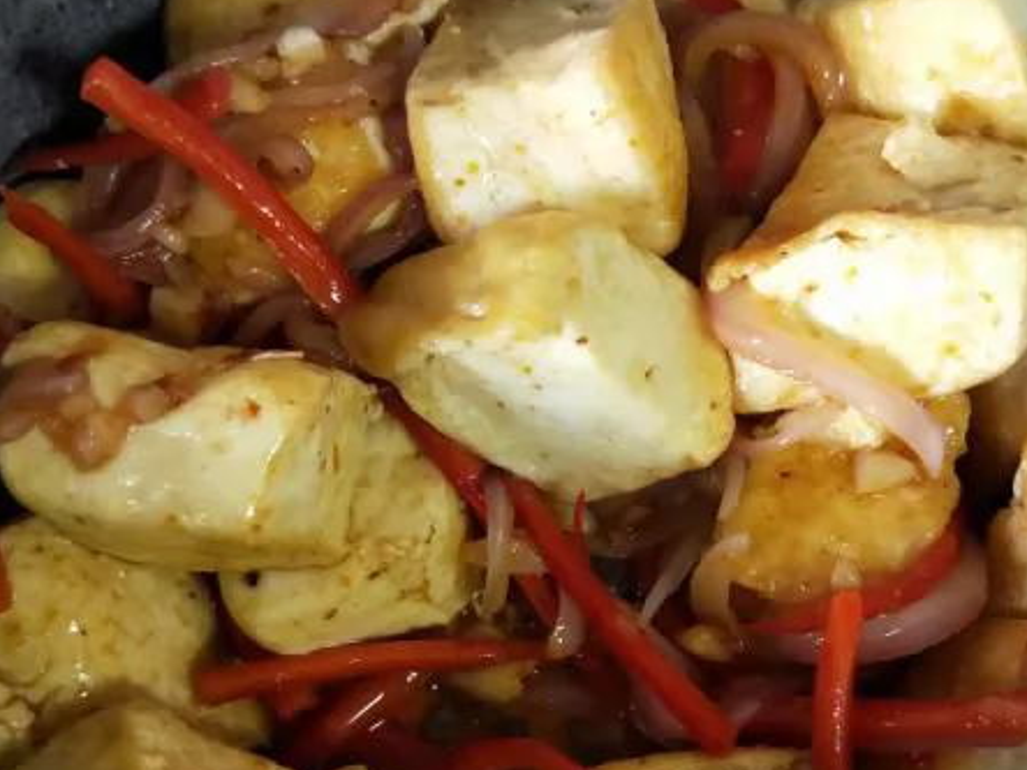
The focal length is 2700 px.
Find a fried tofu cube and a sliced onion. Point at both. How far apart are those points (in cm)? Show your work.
Fried tofu cube: at (551, 354), depth ≈ 32.5 cm
Sliced onion: at (822, 371), depth ≈ 34.1 cm
Gap across the image ≈ 3.4 cm
Depth gap = 34.1 - 32.5 = 1.6 cm
Distance = √(gap across the image² + depth gap²) = √(3.4² + 1.6²) = 3.8 cm
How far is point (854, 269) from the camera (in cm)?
33.3
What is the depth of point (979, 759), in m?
0.332
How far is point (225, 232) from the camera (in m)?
0.347
